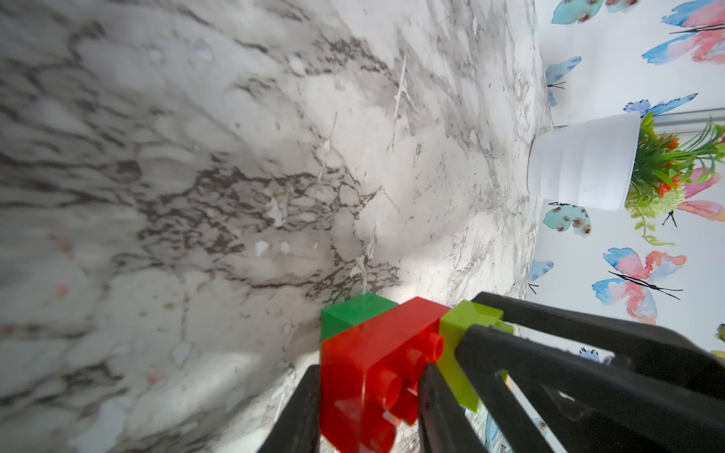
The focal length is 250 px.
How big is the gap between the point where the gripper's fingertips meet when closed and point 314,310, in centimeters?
3.2

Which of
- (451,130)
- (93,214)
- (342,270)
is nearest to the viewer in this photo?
(93,214)

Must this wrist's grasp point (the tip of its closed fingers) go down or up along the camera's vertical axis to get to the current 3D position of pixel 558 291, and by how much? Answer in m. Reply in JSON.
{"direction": "down", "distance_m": 0.083}

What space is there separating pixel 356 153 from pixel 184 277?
7.9 cm

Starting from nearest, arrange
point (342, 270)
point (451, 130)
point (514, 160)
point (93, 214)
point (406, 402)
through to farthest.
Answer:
1. point (93, 214)
2. point (406, 402)
3. point (342, 270)
4. point (451, 130)
5. point (514, 160)

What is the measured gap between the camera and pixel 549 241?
0.62 m

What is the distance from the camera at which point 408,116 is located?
14.2 cm

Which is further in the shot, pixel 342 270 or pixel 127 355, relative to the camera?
pixel 342 270

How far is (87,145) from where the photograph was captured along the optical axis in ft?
0.18

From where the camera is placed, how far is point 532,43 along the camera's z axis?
32.5cm

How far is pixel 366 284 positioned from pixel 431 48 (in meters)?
0.14

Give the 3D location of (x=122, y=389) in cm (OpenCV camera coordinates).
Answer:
(-6.2, 3.7, 6.4)

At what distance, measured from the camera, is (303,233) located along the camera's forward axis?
10.0 centimetres

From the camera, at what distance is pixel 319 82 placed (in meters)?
0.10

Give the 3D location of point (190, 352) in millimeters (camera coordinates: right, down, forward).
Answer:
(-51, 33, 75)

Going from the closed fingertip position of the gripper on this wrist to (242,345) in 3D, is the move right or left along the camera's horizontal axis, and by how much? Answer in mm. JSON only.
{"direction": "left", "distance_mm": 42}

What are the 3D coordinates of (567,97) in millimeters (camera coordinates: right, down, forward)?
(396, -247, 499)

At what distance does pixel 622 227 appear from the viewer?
546 millimetres

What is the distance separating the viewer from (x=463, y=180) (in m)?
0.21

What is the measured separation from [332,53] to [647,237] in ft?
1.56

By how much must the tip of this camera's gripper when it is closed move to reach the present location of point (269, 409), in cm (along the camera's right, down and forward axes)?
(-3.7, 1.3, 0.2)

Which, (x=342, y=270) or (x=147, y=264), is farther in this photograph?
(x=342, y=270)

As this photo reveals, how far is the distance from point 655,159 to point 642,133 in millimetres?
36

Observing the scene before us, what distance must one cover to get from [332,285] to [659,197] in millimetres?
457

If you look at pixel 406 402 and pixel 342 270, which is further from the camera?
pixel 342 270

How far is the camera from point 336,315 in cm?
10.4

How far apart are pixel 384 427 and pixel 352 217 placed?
0.07 meters
